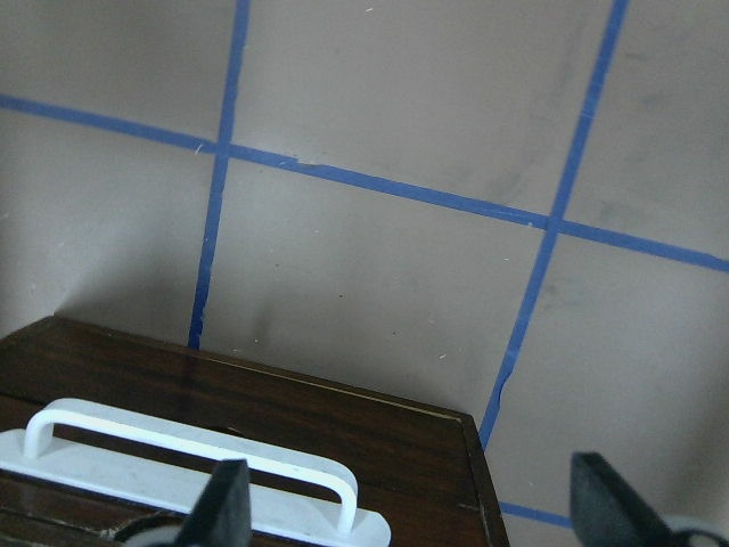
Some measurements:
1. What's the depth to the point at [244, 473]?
0.140 m
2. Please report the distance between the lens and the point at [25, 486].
0.248 m
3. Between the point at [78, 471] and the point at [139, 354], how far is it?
0.134 m
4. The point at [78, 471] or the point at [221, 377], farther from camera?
The point at [221, 377]
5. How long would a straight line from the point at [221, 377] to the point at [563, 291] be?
0.253 m
